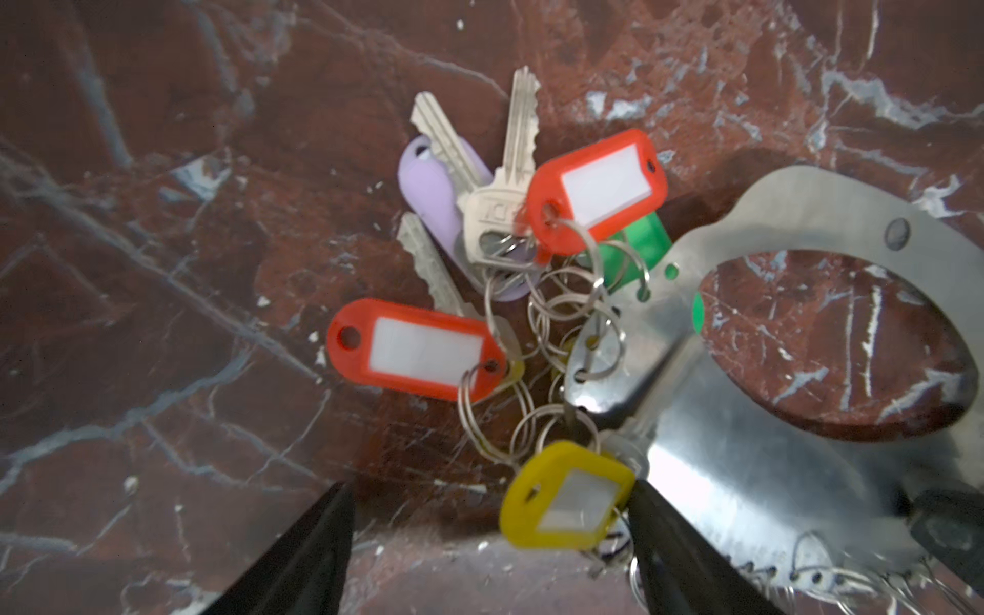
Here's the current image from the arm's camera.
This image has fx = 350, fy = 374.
[request] Versus the red tag at (x=394, y=347), is the yellow tag at (x=569, y=490) further right or further left in the image?
[reply] right
[request] Judging by the image, which way, down or up, should the red tag at (x=394, y=347) go to reach the yellow tag at (x=569, y=490)?
[reply] down
